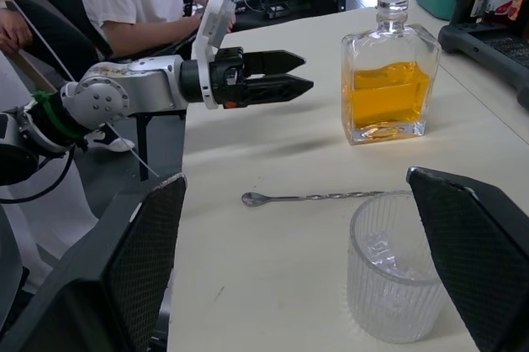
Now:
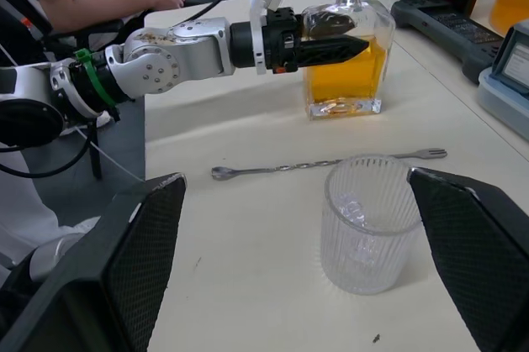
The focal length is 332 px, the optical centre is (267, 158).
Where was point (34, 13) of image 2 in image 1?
[99, 39]
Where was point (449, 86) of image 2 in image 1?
[501, 115]
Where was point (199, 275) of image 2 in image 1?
[222, 303]
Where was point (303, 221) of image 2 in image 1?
[331, 255]
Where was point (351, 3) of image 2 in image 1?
[394, 30]
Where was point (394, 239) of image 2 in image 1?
[423, 288]
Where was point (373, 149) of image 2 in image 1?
hidden
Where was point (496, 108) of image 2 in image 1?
out of view
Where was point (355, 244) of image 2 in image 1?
[380, 289]
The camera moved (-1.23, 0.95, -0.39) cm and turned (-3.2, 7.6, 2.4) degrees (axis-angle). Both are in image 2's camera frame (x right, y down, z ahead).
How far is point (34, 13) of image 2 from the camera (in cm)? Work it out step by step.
In image 1: (99, 39)
Lens distortion: too large to triangulate
Depth ≈ 94.3 cm
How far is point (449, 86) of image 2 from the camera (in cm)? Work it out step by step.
In image 1: (501, 115)
Lens distortion: small
Without the rotation = (501, 115) rotated by (3.2, -7.6, -2.4) degrees = (440, 92)
Disparity in x = 440 - 449 = -9 px, too small to triangulate
Depth ≈ 43.5 cm
